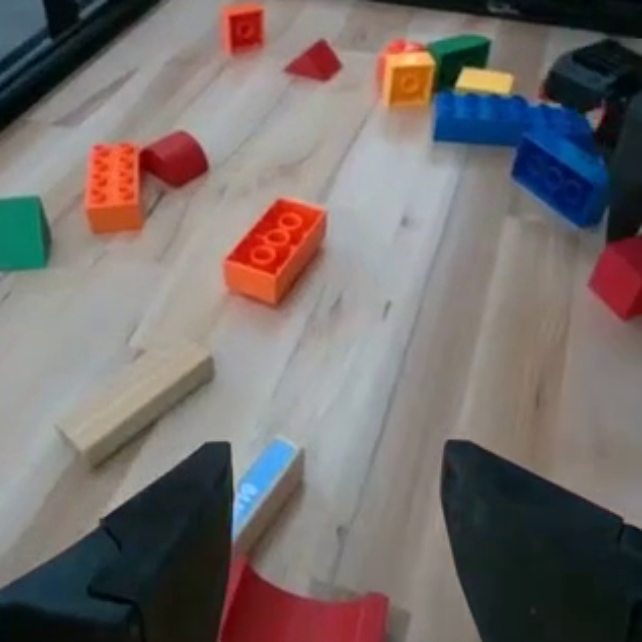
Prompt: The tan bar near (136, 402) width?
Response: ~3.0 centimeters

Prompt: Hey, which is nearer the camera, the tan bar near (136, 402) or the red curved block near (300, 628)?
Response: The red curved block

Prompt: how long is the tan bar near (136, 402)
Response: ~7.6 centimeters

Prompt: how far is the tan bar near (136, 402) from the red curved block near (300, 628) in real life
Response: ~12.2 centimeters

